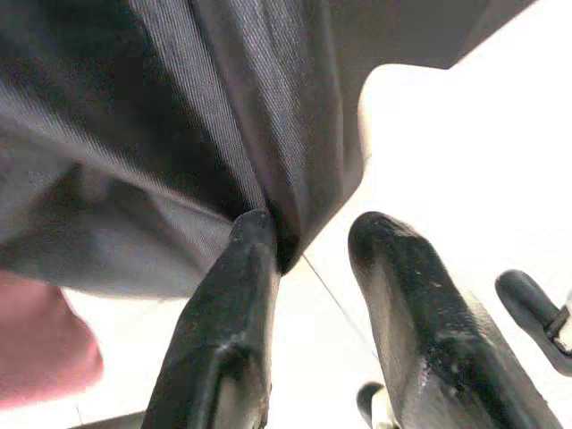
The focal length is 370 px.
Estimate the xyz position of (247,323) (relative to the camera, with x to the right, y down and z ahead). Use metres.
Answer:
(-0.007, 0.018, 0.059)

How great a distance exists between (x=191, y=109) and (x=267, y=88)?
2.3 cm

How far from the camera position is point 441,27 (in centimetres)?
17.5

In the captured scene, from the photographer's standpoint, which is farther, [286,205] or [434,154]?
[434,154]

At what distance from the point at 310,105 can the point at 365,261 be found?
0.136 ft

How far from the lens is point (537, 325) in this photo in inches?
21.13

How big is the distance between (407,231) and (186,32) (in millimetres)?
69

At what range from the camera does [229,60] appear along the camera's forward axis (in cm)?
7.9

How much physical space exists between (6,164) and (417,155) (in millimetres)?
694

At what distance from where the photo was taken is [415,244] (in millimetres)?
77

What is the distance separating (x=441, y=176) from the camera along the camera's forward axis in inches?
26.57

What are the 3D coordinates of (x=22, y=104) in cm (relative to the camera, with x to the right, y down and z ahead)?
(-5.4, -2.2, 7.3)

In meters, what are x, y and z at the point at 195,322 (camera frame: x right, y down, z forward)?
(-0.015, 0.018, 0.059)

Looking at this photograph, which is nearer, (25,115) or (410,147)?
(25,115)

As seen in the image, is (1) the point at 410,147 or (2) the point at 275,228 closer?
(2) the point at 275,228

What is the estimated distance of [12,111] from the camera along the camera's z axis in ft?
0.237

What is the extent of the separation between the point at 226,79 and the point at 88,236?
0.077 m

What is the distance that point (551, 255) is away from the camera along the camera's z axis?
593 millimetres

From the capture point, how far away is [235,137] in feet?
0.313

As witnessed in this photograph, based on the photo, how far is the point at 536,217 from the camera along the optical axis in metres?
0.618

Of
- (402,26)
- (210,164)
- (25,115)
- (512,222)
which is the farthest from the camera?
(512,222)

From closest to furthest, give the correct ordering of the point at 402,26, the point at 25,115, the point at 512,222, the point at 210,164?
the point at 25,115 < the point at 210,164 < the point at 402,26 < the point at 512,222
